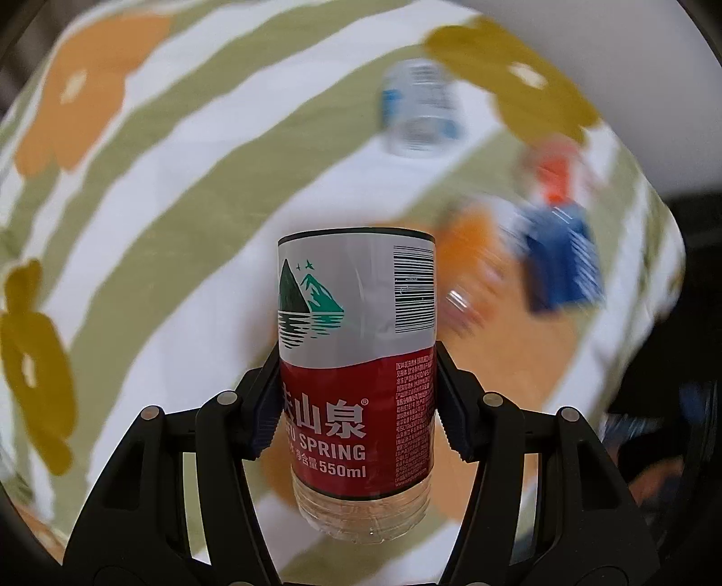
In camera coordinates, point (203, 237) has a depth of 18 cm.
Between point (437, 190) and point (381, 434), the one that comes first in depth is point (381, 434).
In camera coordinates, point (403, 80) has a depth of 19 cm.
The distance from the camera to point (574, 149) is 20 cm.
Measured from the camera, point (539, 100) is 21 cm away.
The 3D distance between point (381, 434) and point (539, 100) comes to 35 cm.
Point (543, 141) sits 20 cm from the camera.
